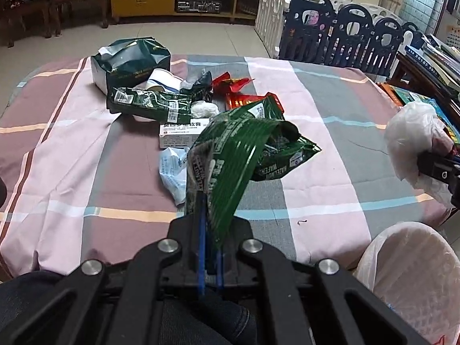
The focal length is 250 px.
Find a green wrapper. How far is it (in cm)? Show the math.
Pixel: (168, 108)
Edges: (106, 100), (190, 110)
Size in pixels = √((190 − 106)² + (110 − 100)²) = 85 px
Physical size ≈ 14.4 cm
Depth = focal length × physical size ÷ size in pixels = 250 × 14.4 ÷ 85 = 42.4 cm
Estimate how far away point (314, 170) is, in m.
0.375
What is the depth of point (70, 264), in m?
0.232
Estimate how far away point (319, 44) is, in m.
1.613
